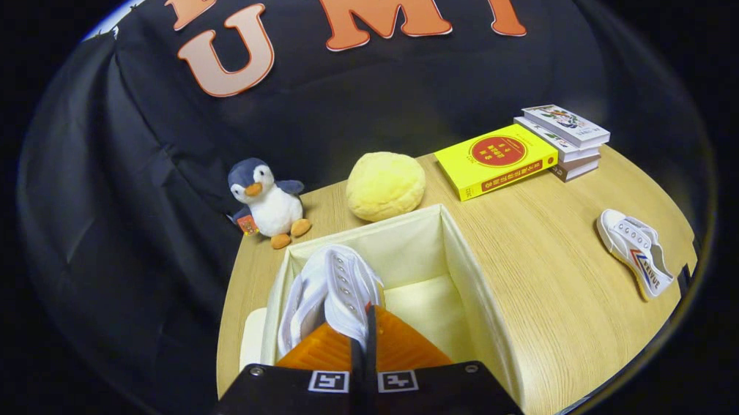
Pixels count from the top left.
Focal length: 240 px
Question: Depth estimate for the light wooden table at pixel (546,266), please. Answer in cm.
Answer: 29.7 centimetres.

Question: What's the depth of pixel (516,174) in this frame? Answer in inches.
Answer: 17.5 inches.

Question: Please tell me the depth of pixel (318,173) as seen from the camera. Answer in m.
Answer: 0.766 metres.

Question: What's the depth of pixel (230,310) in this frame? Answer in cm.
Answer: 40.6 centimetres.

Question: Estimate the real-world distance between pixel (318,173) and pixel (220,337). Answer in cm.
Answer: 61.4 centimetres.

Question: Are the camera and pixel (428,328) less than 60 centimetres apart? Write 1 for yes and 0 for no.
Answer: 1

